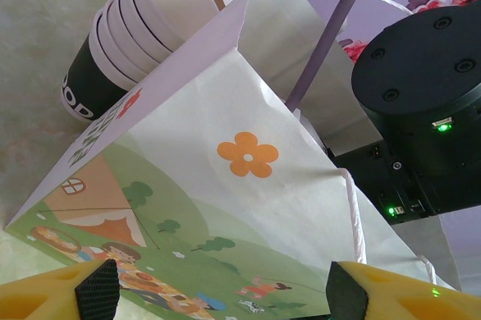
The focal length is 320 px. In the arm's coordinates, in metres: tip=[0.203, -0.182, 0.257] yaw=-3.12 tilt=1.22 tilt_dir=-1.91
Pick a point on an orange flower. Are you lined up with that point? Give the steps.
Orange flower: at (248, 155)
Spot straight below the gripper: (1, 314)
Offset right in the image ~ 0.019 m
Offset up in the image ~ 0.047 m
Image right, in the arm's axes = (cos(yaw), sin(yaw)) = (cos(-3.12), sin(-3.12)) = (-1.000, -0.022)
Image up, in the arm's axes = (-sin(yaw), cos(yaw)) = (0.022, -1.000)
Move = offset right * image right + offset up * image up = 0.019 * (-1.000, -0.022) + 0.047 * (0.022, -1.000) = (-0.018, -0.047) m
New position = tip + move = (0.203, -0.182) + (-0.018, -0.047) = (0.185, -0.229) m
Distance to move = sqrt((-0.018)**2 + (-0.047)**2) = 0.050 m
Lined up (within 0.02 m)? 0.050 >= 0.02, so no
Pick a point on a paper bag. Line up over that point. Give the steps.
Paper bag: at (197, 184)
Spot straight below the gripper: (1, 314)
Offset right in the image ~ 0.020 m
Offset up in the image ~ 0.047 m
Image right, in the arm's axes = (cos(yaw), sin(yaw)) = (cos(-3.12), sin(-3.12)) = (-1.000, -0.022)
Image up, in the arm's axes = (-sin(yaw), cos(yaw)) = (0.022, -1.000)
Move = offset right * image right + offset up * image up = 0.020 * (-1.000, -0.022) + 0.047 * (0.022, -1.000) = (-0.019, -0.047) m
New position = tip + move = (0.203, -0.182) + (-0.019, -0.047) = (0.184, -0.229) m
Distance to move = sqrt((-0.019)**2 + (-0.047)**2) = 0.051 m
Already lined up (within 0.02 m)? 0.051 >= 0.02, so no
